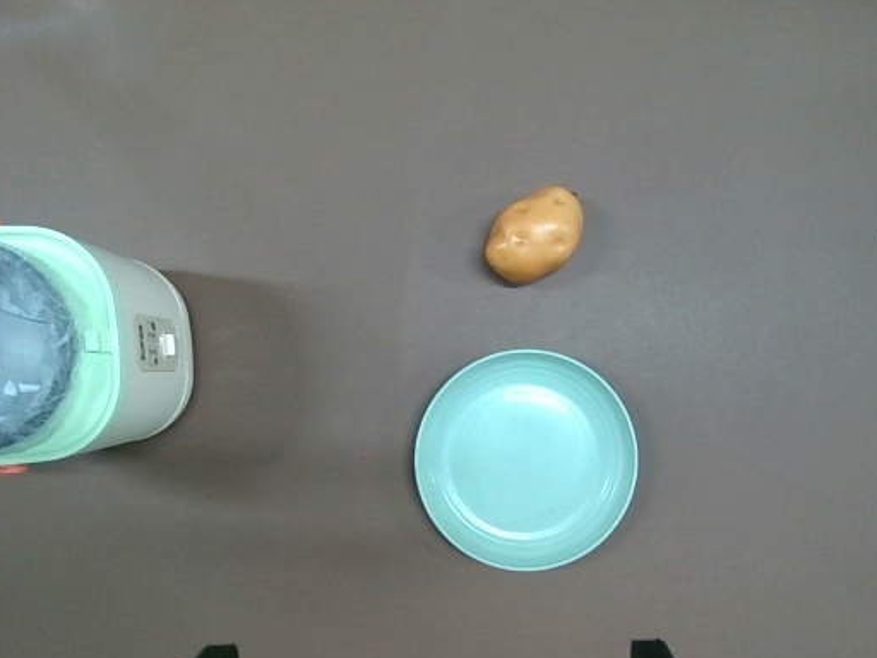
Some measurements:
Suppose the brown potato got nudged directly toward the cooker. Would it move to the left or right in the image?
left
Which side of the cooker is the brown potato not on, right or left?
left
